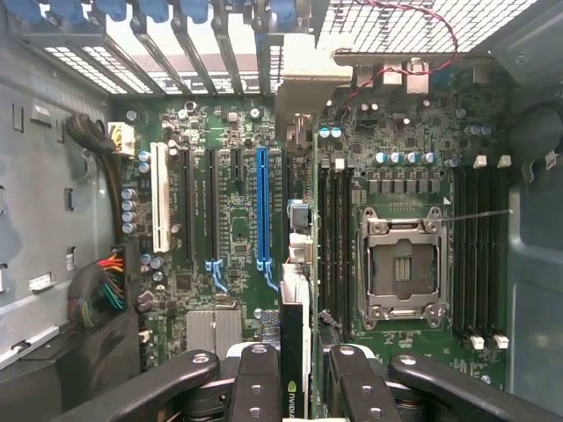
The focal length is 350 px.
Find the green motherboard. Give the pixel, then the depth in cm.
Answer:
[229, 219], 28.5 cm

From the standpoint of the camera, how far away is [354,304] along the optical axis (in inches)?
11.35

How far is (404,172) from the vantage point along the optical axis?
0.938 ft

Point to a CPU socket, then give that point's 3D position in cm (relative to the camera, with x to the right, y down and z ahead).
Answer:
[399, 265], at (9.9, 4.2, 28.8)

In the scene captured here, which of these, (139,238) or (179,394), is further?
(139,238)

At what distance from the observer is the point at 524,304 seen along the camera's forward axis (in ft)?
0.902

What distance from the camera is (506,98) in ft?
0.936

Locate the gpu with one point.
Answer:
(294, 347)

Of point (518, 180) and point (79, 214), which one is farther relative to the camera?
point (518, 180)

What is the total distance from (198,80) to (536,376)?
0.339 metres

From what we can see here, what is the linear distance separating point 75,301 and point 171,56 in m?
0.162

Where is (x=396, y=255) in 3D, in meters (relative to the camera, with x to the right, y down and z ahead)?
(0.096, 0.033, 0.287)

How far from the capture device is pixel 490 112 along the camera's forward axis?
0.943 ft

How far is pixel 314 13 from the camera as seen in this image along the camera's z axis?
0.188 metres

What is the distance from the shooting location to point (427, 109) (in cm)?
28.5

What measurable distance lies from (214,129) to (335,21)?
12.6 cm

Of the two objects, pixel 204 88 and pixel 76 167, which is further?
pixel 204 88

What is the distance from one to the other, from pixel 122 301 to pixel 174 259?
0.049 meters

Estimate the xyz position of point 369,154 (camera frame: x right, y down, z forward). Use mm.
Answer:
(73, -50, 285)

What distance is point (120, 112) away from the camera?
279 mm
